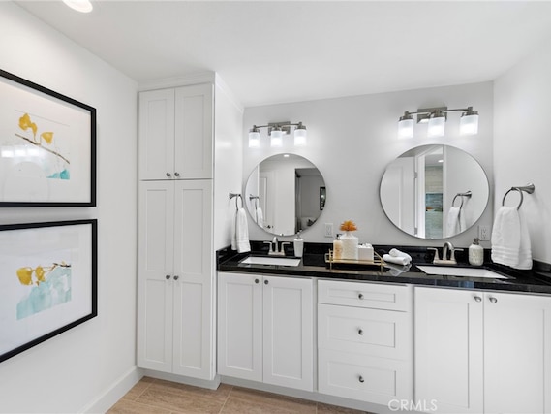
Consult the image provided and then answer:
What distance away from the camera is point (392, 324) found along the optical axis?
5.80 feet

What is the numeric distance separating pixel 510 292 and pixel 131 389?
2.67 metres

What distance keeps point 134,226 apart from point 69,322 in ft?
2.51

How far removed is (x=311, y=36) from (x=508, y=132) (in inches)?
64.7

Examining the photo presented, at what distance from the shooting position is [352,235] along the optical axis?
2365 millimetres

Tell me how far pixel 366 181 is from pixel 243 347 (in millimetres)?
1718

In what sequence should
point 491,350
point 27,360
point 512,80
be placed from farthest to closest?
point 512,80 > point 491,350 > point 27,360

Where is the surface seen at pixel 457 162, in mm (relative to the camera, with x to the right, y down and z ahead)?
(1488, -366, 2253)

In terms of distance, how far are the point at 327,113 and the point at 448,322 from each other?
6.12 ft

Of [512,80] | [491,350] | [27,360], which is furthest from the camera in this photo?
[512,80]

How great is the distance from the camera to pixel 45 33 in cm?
141

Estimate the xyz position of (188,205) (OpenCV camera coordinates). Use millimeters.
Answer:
(-666, -15, 1986)

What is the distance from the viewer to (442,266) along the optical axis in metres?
2.14

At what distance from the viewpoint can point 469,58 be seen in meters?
1.86

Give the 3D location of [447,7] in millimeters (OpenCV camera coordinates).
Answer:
(857, -996, 1368)

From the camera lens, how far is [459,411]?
66.4 inches

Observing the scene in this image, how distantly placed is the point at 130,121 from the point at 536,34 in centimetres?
270

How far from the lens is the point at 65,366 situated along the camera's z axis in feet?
4.95

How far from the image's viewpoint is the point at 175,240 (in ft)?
6.57

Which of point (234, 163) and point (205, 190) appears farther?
point (234, 163)

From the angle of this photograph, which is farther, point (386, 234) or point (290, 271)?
point (386, 234)

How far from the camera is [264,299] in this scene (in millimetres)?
1949

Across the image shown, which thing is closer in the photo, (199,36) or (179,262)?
(199,36)
